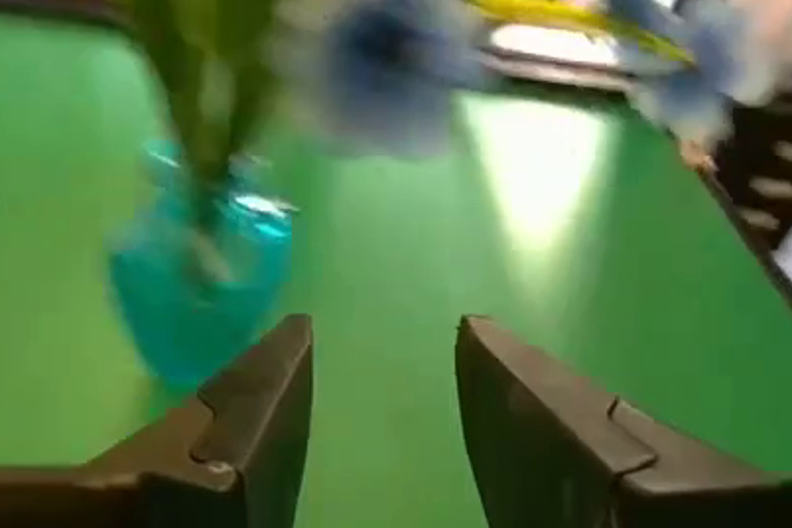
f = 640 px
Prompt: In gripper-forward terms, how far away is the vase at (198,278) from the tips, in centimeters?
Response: 14.7 centimeters

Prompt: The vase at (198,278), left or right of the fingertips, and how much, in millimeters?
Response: 65 millimeters left

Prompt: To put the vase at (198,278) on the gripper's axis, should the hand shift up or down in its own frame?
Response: down

